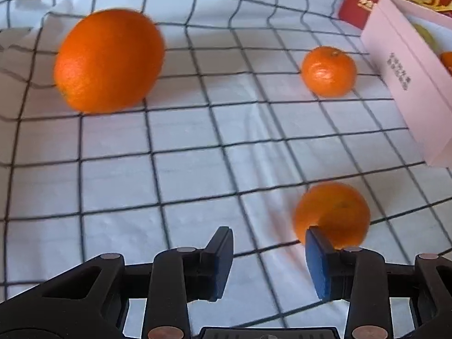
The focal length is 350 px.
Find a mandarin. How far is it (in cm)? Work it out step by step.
Position in the image: (329, 69)
Edges: (302, 63), (354, 80)
Size in pixels = sqrt((354 - 302)^2 + (80 - 63)^2) = 55 px
True size: about 4.6 cm
Depth = focal length * true size / size in pixels = 350 * 4.6 / 55 = 29.3 cm
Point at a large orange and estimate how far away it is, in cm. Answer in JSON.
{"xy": [110, 57], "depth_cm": 18.4}
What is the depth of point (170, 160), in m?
0.21
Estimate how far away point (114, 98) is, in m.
0.20
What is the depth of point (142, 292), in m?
0.09
